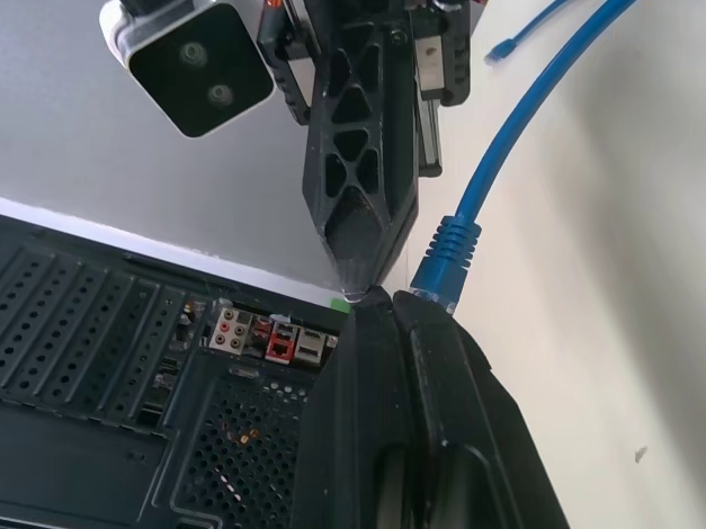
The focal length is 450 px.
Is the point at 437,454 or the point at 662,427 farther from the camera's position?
the point at 662,427

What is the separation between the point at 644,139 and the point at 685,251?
6.3 centimetres

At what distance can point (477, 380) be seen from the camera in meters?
0.068

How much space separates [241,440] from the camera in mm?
294

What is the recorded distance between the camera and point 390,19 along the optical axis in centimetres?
12.3

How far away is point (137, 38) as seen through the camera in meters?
0.145

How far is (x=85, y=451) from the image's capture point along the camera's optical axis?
31.2cm

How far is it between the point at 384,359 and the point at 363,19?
0.101 meters

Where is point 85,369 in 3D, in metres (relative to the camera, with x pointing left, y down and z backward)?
(0.213, 0.084, -0.350)

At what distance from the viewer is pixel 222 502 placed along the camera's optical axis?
10.63 inches

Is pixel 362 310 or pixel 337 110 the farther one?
pixel 337 110

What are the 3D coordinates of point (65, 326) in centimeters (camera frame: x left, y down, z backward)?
(23.9, 5.2, -36.5)

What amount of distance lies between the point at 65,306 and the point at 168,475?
0.191m

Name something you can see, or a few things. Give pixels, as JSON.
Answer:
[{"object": "blue ethernet cable", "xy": [520, 116]}]

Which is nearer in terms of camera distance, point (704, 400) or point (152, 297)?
point (704, 400)

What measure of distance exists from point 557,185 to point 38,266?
0.420 m

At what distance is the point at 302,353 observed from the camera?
0.342m

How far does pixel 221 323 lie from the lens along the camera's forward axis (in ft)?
1.133
